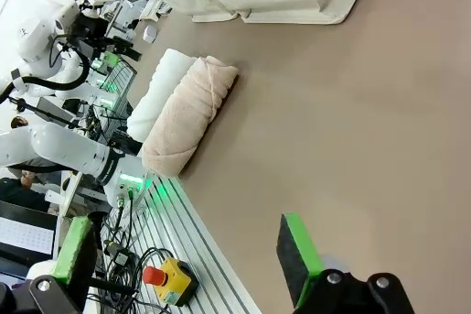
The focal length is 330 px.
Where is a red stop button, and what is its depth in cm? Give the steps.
Position in the image: (159, 277)
Edge pixels: (143, 273), (166, 280)
Size in pixels = sqrt((166 - 143)**2 + (280 - 273)**2) = 24 px
Physical size ~ 4.9 cm
Distance from the camera = focal length * physical size / size in pixels = 330 * 4.9 / 24 = 67.4 cm
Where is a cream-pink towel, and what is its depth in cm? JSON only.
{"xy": [196, 112], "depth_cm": 53.6}
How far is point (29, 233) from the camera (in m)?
1.182
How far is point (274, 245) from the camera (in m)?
0.335
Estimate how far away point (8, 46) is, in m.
4.575
